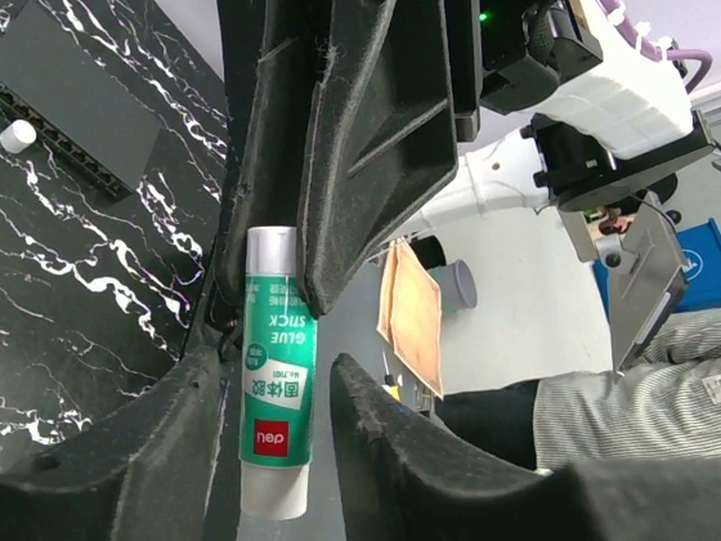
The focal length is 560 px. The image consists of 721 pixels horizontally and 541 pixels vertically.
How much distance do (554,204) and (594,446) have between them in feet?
2.684

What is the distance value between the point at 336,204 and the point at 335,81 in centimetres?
3.0

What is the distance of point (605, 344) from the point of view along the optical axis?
262.5cm

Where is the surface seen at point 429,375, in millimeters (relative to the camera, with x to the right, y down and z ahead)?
(122, 191, 1037)

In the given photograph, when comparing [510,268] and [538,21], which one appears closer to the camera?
[538,21]

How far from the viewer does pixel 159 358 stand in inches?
19.59

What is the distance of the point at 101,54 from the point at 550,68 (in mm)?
460

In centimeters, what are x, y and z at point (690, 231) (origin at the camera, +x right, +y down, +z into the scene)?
(140.8, -16.7, 261.6)

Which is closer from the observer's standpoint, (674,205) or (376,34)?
(376,34)

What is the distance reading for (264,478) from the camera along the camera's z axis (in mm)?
134

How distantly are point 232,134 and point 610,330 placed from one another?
912mm

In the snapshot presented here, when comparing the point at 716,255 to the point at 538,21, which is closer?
the point at 538,21

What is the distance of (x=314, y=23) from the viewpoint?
16.0 cm

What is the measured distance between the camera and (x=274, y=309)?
0.443 feet

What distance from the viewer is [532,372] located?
268.6 cm

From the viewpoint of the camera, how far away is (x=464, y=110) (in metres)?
0.188

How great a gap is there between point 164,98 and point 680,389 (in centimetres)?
110.4

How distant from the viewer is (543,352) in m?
2.712

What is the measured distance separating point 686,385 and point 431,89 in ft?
3.985

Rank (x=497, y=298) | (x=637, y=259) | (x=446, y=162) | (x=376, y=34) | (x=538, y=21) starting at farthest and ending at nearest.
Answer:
(x=497, y=298) → (x=637, y=259) → (x=538, y=21) → (x=446, y=162) → (x=376, y=34)

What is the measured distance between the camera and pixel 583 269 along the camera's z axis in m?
2.853

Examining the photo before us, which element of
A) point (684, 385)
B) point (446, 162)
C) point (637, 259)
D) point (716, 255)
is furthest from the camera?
point (716, 255)

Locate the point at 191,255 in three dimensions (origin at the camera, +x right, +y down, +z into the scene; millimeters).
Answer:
(-182, -16, 579)
